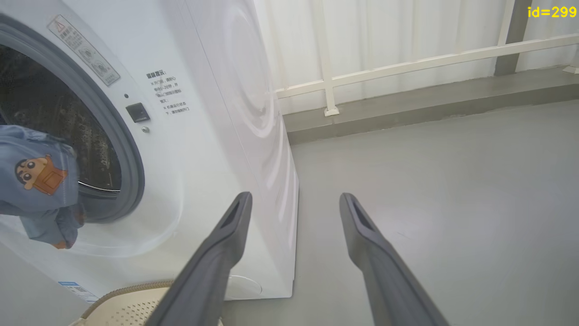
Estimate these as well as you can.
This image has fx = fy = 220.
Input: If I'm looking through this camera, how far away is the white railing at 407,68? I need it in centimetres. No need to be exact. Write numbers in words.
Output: one hundred three centimetres
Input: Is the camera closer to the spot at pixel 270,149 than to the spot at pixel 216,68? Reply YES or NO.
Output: NO
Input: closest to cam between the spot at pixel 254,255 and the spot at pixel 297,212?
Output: the spot at pixel 254,255
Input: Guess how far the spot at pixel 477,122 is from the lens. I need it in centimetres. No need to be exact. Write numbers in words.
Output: ninety-one centimetres
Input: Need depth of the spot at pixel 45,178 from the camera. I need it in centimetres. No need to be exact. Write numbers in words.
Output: twenty-seven centimetres
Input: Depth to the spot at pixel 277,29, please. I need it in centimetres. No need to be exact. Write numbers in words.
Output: one hundred five centimetres
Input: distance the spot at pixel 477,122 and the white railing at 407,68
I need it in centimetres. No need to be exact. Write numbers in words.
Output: thirty-nine centimetres
